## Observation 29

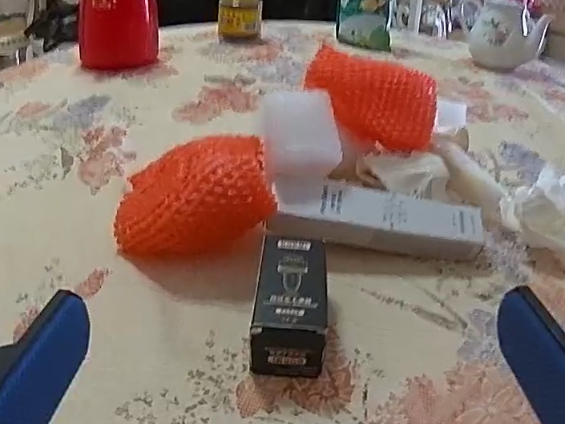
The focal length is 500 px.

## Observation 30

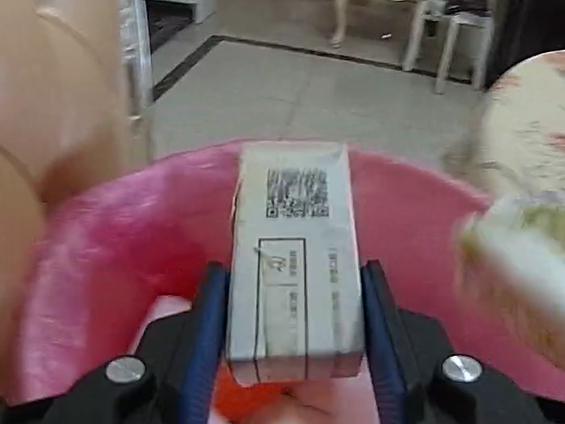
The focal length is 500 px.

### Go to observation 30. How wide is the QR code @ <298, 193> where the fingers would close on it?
~0.6 inches

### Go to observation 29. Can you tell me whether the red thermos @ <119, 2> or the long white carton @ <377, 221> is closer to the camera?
the long white carton

